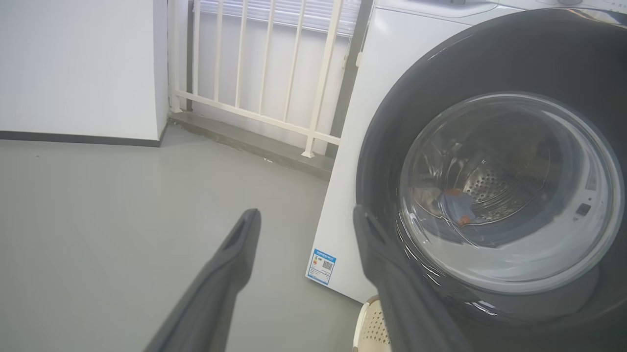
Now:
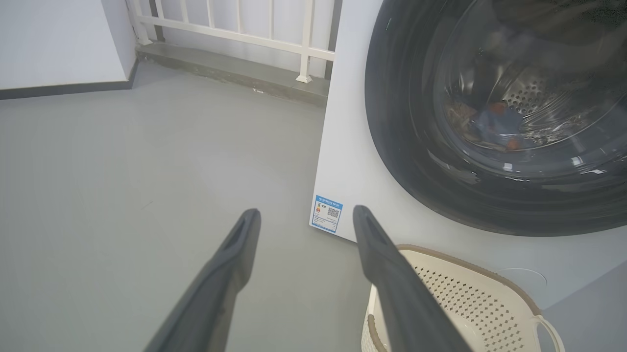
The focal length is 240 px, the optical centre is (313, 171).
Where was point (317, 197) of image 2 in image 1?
[315, 251]
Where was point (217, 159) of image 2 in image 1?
[228, 214]
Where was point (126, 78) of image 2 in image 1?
[157, 138]
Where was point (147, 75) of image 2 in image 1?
[174, 137]
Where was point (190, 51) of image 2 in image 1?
[214, 122]
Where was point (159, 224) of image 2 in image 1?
[173, 264]
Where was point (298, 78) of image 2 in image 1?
[303, 153]
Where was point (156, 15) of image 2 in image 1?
[190, 92]
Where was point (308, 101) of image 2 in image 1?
[311, 173]
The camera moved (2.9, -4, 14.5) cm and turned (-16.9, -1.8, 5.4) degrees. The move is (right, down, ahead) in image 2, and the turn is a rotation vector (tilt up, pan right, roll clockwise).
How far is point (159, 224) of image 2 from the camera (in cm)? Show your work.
Match in image 1: (173, 264)
Lens distortion: small
Corrected for the turn = (173, 264) rotated by (16.9, 1.8, -5.4) degrees = (198, 199)
Parallax in x = 198 - 159 = 39 px
Pixels from centre = 198 - 313 = -115 px
Depth = (focal length * move right - pixels from centre * move ahead) / parallax = (240 * 2.9 - (-115) * 14.5) / 39 = (696 - (-1667.5)) / 39 = 2363.5 / 39 = 60.6 cm
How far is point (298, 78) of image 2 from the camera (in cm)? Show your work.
Match in image 1: (303, 153)
Lens distortion: small
Corrected for the turn = (303, 153) rotated by (16.9, 1.8, -5.4) degrees = (305, 79)
Parallax in x = 305 - 298 = 7 px, too small to triangulate
Depth by eye: about 120.2 cm
